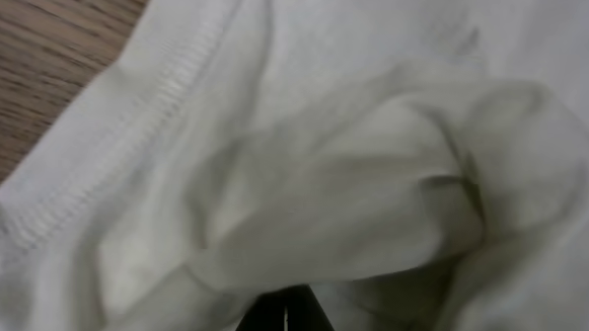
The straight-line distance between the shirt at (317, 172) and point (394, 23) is 4.9 cm.
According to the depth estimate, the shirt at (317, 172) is 9.4 cm from the camera.
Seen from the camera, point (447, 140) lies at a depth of 9.9 cm.
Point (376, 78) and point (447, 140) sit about 2.8 cm from each other.
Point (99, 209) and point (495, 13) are 12.7 cm apart.
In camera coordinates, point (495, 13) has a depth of 10.0 cm.
